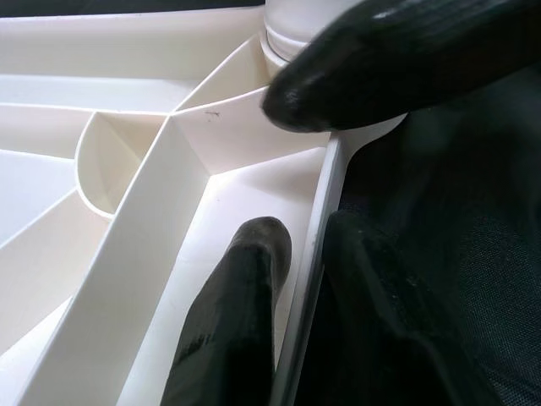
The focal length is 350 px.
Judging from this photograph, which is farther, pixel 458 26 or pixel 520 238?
pixel 520 238

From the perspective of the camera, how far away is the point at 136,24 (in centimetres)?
14.5

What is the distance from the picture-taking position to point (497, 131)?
0.116 meters

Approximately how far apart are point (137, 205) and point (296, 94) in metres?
0.066

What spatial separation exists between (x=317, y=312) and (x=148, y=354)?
61 mm

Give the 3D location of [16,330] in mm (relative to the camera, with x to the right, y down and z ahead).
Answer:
(-94, 47, 125)

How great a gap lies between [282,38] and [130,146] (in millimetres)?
64

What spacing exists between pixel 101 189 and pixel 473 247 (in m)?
0.114

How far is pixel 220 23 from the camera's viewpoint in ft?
0.436

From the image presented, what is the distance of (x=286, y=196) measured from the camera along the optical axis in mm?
137

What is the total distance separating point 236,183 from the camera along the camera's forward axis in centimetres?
14.5

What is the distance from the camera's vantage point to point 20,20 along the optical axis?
163 millimetres

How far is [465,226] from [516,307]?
2.5 cm

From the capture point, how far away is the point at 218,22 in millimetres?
133

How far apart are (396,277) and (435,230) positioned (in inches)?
1.94

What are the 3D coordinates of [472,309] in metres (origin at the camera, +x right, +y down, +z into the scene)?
(0.053, 0.029, 0.092)

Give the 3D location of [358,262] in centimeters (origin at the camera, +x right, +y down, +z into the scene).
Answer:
(1.7, 1.2, 7.1)

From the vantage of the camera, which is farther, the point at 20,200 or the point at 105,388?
the point at 20,200

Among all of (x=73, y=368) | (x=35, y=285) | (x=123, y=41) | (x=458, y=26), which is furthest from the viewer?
(x=123, y=41)

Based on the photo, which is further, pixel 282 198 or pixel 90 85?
pixel 90 85

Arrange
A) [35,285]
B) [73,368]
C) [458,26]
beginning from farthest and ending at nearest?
1. [35,285]
2. [73,368]
3. [458,26]

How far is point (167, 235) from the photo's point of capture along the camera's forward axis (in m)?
0.130

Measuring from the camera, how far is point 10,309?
12.0 cm
